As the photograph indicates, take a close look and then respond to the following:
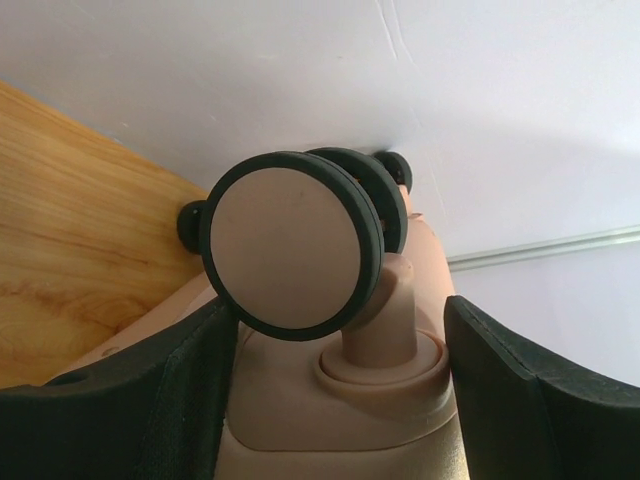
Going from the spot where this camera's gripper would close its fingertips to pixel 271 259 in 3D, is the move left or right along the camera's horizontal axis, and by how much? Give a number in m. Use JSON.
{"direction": "left", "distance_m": 0.024}

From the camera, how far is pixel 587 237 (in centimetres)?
86.2

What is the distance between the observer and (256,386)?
0.425 feet

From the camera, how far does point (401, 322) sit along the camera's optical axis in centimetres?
12.5

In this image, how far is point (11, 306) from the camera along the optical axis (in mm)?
261

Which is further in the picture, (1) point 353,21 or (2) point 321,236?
(1) point 353,21

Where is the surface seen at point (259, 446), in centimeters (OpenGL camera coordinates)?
(-1.6, -5.7, -12.0)

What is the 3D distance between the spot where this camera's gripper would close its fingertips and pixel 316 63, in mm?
206

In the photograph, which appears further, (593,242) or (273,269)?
(593,242)

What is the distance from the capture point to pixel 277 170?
10.9 cm

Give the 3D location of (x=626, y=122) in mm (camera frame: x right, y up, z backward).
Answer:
(315, 121, -417)

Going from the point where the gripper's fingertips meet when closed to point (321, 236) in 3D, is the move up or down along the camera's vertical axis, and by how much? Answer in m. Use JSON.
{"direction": "up", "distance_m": 0.021}

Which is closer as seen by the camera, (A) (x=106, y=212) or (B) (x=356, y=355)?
(B) (x=356, y=355)

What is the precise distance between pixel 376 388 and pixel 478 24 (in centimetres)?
25.2

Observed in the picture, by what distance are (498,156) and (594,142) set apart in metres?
0.109

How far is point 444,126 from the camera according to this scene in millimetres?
396

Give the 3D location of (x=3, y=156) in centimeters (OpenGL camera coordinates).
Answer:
(-19.0, 5.0, -27.5)

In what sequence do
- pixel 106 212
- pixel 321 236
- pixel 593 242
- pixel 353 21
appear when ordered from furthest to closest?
pixel 593 242, pixel 106 212, pixel 353 21, pixel 321 236

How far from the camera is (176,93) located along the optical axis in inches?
12.43

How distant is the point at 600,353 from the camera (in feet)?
2.696

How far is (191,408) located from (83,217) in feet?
0.872

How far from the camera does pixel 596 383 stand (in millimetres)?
71

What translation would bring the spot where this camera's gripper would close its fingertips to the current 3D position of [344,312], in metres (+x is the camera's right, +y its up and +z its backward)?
(-0.005, 0.002, 0.039)

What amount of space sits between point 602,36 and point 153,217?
15.03 inches

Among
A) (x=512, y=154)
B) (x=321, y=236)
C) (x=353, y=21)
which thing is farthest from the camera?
(x=512, y=154)

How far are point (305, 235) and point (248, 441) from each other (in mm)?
61
